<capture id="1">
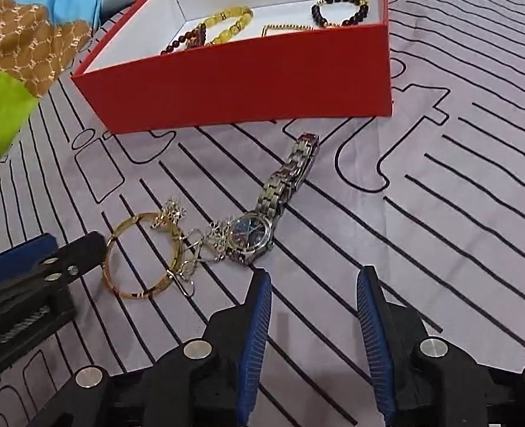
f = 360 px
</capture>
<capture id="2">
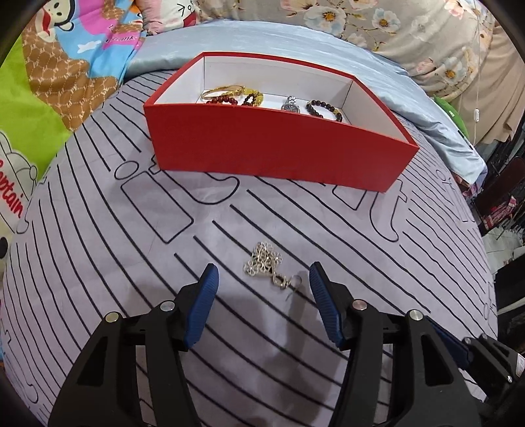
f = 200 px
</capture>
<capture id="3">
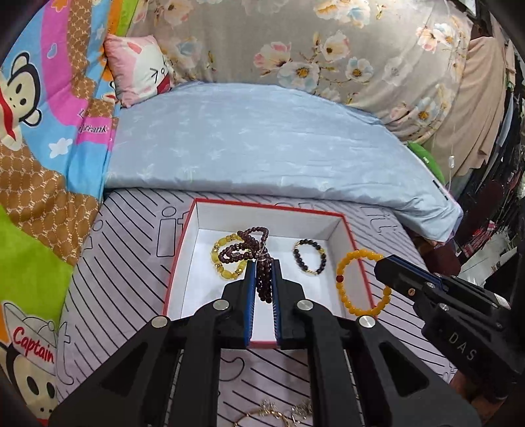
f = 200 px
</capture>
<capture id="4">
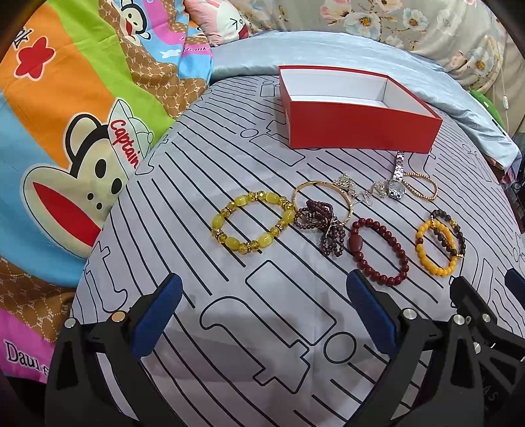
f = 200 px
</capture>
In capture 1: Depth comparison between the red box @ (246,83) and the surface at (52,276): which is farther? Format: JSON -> {"result": "red box @ (246,83)"}
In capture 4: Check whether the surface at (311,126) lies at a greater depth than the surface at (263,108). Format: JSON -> {"result": false}
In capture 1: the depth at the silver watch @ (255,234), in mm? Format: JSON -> {"result_mm": 192}
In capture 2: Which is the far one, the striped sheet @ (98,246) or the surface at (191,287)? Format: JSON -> {"result": "striped sheet @ (98,246)"}
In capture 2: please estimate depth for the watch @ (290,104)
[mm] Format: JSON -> {"result_mm": 225}
